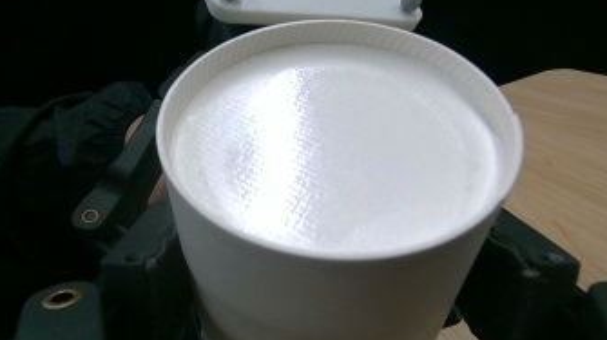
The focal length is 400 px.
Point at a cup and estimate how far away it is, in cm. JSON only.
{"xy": [339, 151], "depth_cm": 6.9}
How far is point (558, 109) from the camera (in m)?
0.445
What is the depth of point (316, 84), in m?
0.079
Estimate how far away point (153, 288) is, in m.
0.068
